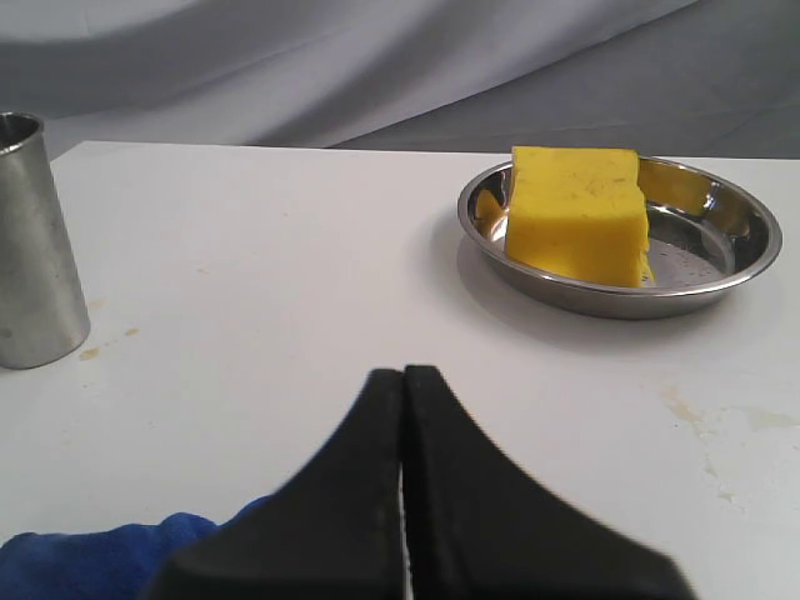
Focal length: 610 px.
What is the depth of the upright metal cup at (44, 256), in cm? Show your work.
Real size ≈ 14.1 cm
Edges: (44, 364), (45, 149)
Apparent size = √((45 − 44)² + (364 − 149)²) = 215 px
Depth = focal length × real size / apparent size = 610 × 14.1 / 215 = 40.0 cm
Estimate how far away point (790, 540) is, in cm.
28.7
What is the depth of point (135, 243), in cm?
54.5
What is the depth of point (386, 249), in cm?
51.9
